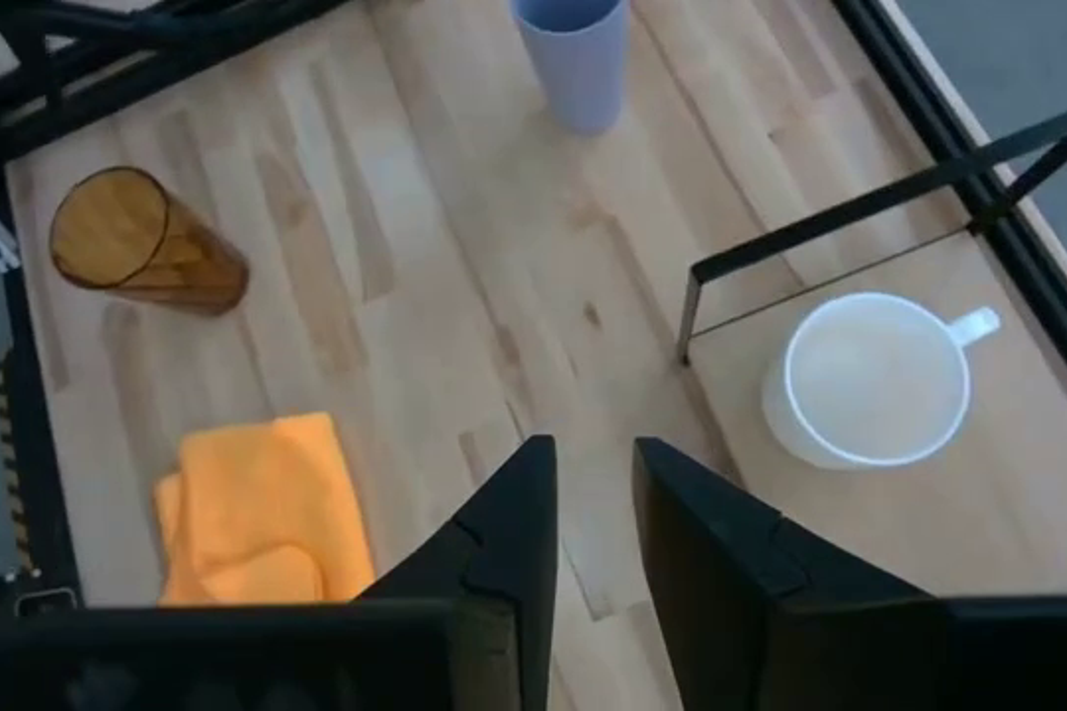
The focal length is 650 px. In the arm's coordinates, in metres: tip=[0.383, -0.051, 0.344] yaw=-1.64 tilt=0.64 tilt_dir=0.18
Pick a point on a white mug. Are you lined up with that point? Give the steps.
White mug: at (876, 380)
Going straight down, the gripper lands at: (652, 507)
Offset right in the picture ≈ 0.131 m
Offset up in the picture ≈ 0.068 m
Picture right, in the arm's axes = (cos(yaw), sin(yaw)) = (cos(-1.64), sin(-1.64)) = (-0.069, -0.998)
Picture up, in the arm's axes = (-sin(yaw), cos(yaw)) = (0.998, -0.069)
Move = offset right × picture right + offset up × picture up = 0.131 × (-0.069, -0.998) + 0.068 × (0.998, -0.069) = (0.059, -0.135) m
Target = tip + move = (0.383, -0.051) + (0.059, -0.135) = (0.442, -0.186) m
Distance to move = √(0.059² + (-0.135)²) = 0.147 m
Lined up (within 0.02 m)? 0.147 ≥ 0.02, so no
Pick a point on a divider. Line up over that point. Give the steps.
Divider: at (860, 208)
Going straight down, the gripper lands at: (652, 507)
Offset right in the picture ≈ 0.101 m
Offset up in the picture ≈ 0.126 m
Picture right, in the arm's axes = (cos(yaw), sin(yaw)) = (cos(-1.64), sin(-1.64)) = (-0.069, -0.998)
Picture up, in the arm's axes = (-sin(yaw), cos(yaw)) = (0.998, -0.069)
Move = offset right × picture right + offset up × picture up = 0.101 × (-0.069, -0.998) + 0.126 × (0.998, -0.069) = (0.119, -0.109) m
Target = tip + move = (0.383, -0.051) + (0.119, -0.109) = (0.502, -0.160) m
Distance to move = √(0.119² + (-0.109)²) = 0.161 m
Lined up already (within 0.02 m)? 0.161 ≥ 0.02, so no
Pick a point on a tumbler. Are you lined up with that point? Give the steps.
Tumbler: at (572, 56)
Going straight down, the gripper lands at: (652, 507)
Offset right in the picture ≈ -0.038 m
Offset up in the picture ≈ 0.277 m
Picture right, in the arm's axes = (cos(yaw), sin(yaw)) = (cos(-1.64), sin(-1.64)) = (-0.069, -0.998)
Picture up, in the arm's axes = (-sin(yaw), cos(yaw)) = (0.998, -0.069)
Move = offset right × picture right + offset up × picture up = -0.038 × (-0.069, -0.998) + 0.277 × (0.998, -0.069) = (0.279, 0.019) m
Target = tip + move = (0.383, -0.051) + (0.279, 0.019) = (0.662, -0.032) m
Distance to move = √(0.279² + 0.019²) = 0.280 m
Lined up (within 0.02 m)? 0.280 ≥ 0.02, so no
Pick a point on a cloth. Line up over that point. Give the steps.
Cloth: at (267, 508)
Going straight down, the gripper lands at: (652, 507)
Offset right in the picture ≈ -0.277 m
Offset up in the picture ≈ -0.002 m
Picture right, in the arm's axes = (cos(yaw), sin(yaw)) = (cos(-1.64), sin(-1.64)) = (-0.069, -0.998)
Picture up, in the arm's axes = (-sin(yaw), cos(yaw)) = (0.998, -0.069)
Move = offset right × picture right + offset up × picture up = -0.277 × (-0.069, -0.998) + (-0.002) × (0.998, -0.069) = (0.017, 0.277) m
Target = tip + move = (0.383, -0.051) + (0.017, 0.277) = (0.400, 0.226) m
Distance to move = √(0.017² + 0.277²) = 0.278 m
Lined up already (within 0.02 m)? 0.278 ≥ 0.02, so no
